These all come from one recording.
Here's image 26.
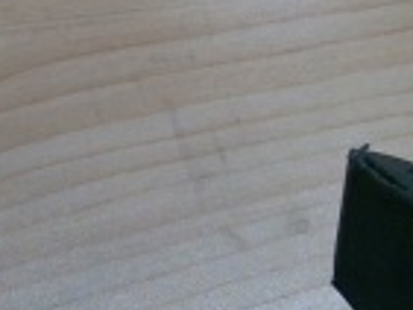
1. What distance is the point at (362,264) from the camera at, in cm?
about 9.9 centimetres
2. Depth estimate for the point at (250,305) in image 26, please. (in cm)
about 14.0 centimetres
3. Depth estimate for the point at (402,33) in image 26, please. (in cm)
about 19.2 centimetres
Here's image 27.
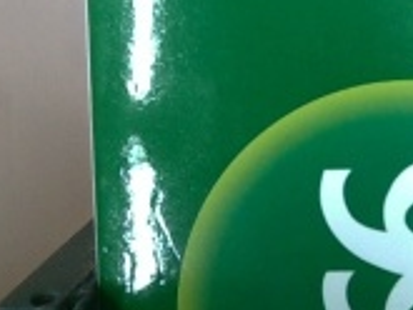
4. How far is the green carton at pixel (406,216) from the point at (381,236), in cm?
about 0.4 centimetres
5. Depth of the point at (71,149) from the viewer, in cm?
about 19.7 centimetres
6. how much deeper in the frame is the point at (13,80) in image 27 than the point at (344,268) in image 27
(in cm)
about 13.7 centimetres
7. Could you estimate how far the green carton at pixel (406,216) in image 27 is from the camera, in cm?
about 6.2 centimetres
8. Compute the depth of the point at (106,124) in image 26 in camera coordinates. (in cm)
about 15.6 centimetres
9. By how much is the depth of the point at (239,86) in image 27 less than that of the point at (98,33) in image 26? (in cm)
10.2 centimetres
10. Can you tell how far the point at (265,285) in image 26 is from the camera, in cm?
about 14.4 centimetres
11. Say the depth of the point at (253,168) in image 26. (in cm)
about 15.8 centimetres
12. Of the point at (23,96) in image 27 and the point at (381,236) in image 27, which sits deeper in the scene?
the point at (23,96) in image 27
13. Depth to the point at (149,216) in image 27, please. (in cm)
about 7.2 centimetres
